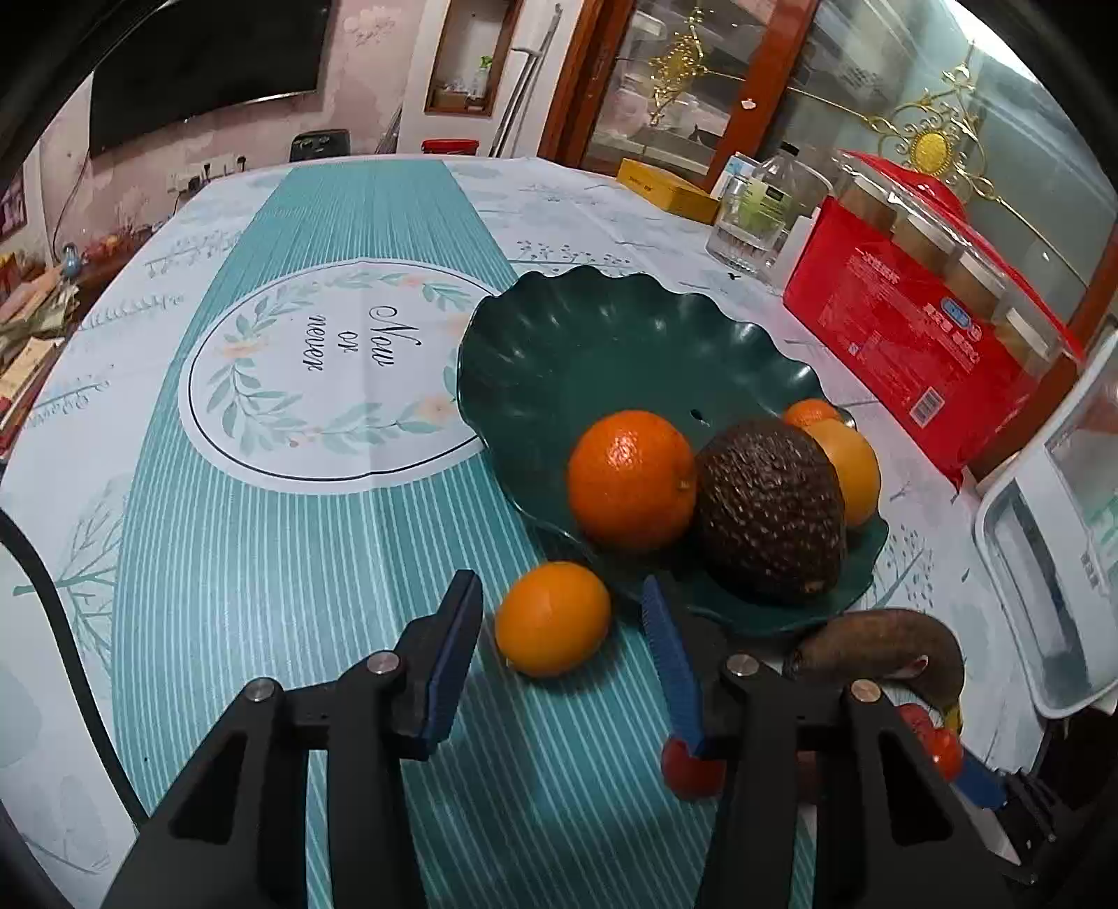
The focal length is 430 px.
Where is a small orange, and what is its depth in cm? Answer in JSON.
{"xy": [553, 619], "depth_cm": 11.3}
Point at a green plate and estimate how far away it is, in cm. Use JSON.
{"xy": [593, 335], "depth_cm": 24.3}
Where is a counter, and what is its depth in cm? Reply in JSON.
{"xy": [279, 559], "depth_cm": 12.5}
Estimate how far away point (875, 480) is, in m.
0.162
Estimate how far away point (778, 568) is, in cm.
12.7
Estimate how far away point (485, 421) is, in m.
0.159
